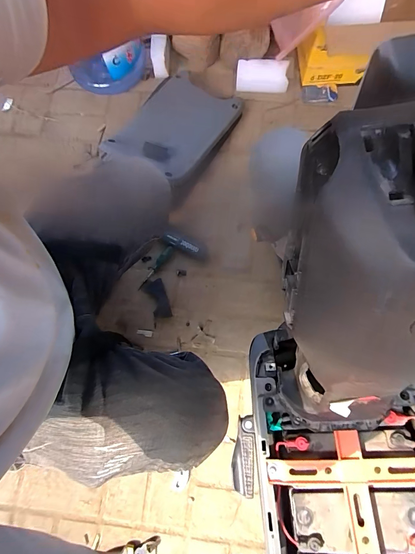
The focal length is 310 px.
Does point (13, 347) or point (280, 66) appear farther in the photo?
point (280, 66)

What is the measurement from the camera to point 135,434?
371 mm

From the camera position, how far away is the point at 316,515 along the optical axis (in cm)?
41.9

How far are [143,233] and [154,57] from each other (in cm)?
55.6

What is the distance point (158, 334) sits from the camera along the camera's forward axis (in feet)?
2.568

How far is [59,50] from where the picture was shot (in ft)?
0.744

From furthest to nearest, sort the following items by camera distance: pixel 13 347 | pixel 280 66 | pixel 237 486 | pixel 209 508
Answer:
pixel 280 66 > pixel 209 508 > pixel 237 486 > pixel 13 347

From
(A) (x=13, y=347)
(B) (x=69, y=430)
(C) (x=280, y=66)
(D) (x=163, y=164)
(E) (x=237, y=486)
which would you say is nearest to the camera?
(A) (x=13, y=347)

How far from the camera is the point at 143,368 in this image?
1.398 ft

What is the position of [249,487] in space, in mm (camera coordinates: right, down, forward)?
(67, 340, 493)

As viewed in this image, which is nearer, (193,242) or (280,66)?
(193,242)

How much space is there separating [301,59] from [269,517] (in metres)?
1.111

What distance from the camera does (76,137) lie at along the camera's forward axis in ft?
3.110

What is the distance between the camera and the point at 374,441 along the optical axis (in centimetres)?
43.8

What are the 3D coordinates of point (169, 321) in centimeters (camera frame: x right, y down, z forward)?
(-10.0, 11.6, 79.8)

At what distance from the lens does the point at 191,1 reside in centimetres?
21.1

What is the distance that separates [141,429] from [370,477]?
1.046 feet

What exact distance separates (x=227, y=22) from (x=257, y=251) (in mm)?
629

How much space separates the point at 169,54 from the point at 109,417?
3.711 ft

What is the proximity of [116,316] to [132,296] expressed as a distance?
0.065 meters

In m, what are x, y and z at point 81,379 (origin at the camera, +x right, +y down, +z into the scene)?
(-0.173, 0.140, 0.414)

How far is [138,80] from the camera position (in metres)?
1.009

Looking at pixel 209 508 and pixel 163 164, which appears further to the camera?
pixel 163 164
